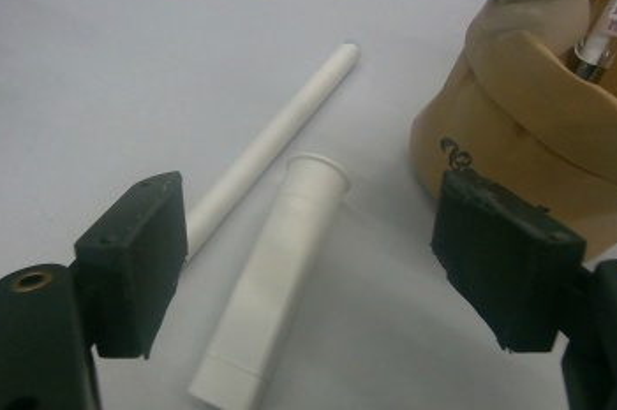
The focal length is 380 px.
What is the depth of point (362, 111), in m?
0.184
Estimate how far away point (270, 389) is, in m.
0.125
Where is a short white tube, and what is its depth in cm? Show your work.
Location: (230, 379)
Opposite edges: (243, 270), (298, 294)
Apparent size = √((298 − 243)² + (294 − 270)²) = 60 px
Physical size ≈ 1.9 cm
Distance = focal length × physical size / apparent size = 380 × 1.9 / 60 = 12.0 cm
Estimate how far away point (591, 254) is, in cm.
10.5
